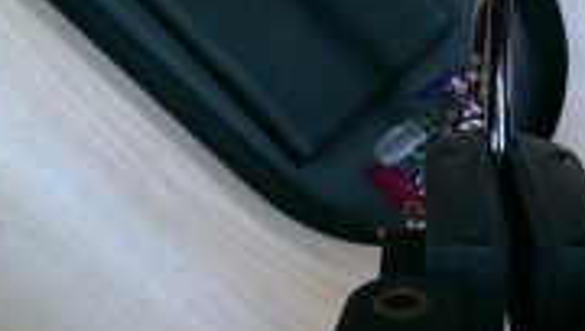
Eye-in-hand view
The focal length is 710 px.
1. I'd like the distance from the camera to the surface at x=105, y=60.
It's 13.1 inches away.
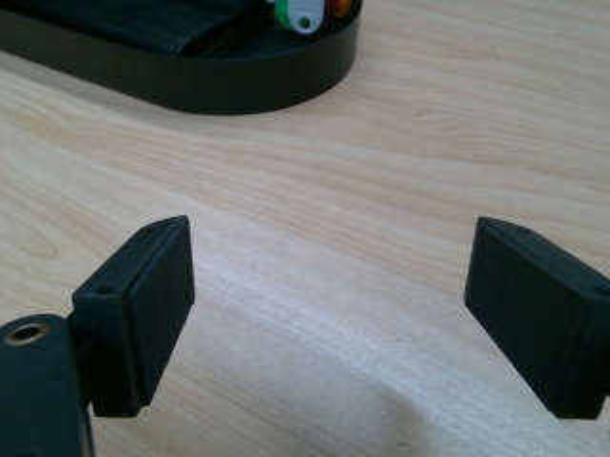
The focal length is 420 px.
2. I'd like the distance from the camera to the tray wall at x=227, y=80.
It's 7.7 inches away.
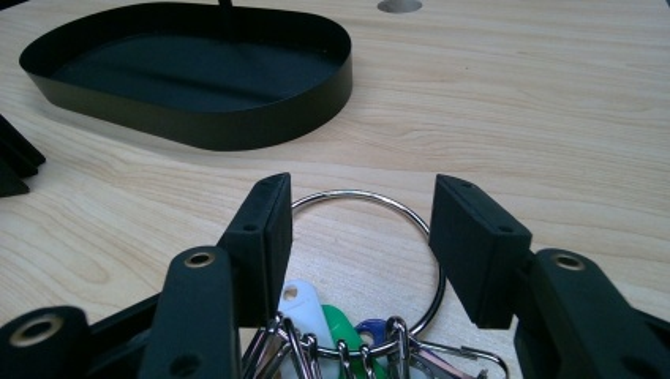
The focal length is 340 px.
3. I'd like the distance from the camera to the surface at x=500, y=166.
It's 7.6 inches away.
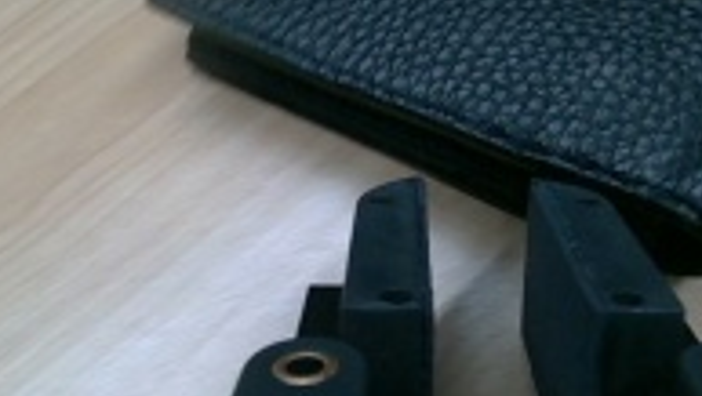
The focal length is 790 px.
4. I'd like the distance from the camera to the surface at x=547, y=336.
It's 3.4 inches away.
